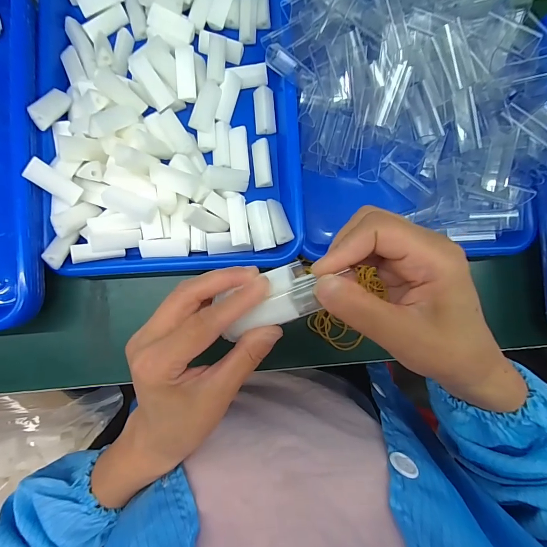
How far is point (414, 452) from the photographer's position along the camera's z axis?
262 millimetres

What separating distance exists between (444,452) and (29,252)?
41.8 centimetres

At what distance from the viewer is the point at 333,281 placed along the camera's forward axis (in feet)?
0.59

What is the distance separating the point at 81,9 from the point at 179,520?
0.46m

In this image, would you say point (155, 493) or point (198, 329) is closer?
point (198, 329)

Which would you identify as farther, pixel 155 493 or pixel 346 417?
pixel 346 417

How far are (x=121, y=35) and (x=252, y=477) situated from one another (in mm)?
424

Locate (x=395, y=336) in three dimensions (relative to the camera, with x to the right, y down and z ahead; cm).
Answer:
(6.3, 3.3, 17.8)

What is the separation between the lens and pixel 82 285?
0.33 m

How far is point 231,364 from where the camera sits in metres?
0.21

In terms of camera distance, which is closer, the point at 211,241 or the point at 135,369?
the point at 135,369

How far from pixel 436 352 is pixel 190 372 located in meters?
0.14

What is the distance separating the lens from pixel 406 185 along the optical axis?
0.35 metres

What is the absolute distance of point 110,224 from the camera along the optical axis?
0.30m

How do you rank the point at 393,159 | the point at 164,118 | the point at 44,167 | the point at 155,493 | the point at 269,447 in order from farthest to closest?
the point at 393,159, the point at 164,118, the point at 44,167, the point at 269,447, the point at 155,493

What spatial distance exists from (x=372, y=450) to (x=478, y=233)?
24.3 cm

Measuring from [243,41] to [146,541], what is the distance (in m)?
0.43

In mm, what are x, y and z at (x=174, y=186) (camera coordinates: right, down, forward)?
(-93, -81, 303)

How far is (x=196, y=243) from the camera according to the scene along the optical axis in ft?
1.04

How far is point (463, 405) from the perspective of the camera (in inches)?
9.31

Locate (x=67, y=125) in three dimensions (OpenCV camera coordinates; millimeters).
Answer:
(-198, -142, 306)

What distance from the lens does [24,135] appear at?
28.4 centimetres

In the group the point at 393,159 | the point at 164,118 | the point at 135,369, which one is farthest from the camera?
the point at 393,159
